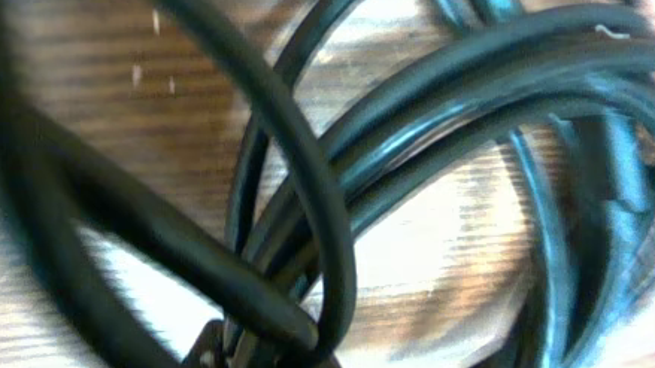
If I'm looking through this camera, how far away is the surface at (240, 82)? ~8.8 cm.
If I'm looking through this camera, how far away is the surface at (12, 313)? ~10.3 cm.
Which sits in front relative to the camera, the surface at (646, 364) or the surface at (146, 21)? The surface at (146, 21).
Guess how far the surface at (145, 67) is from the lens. ~8.9 cm.
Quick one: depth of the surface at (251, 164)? ~9.6 cm.
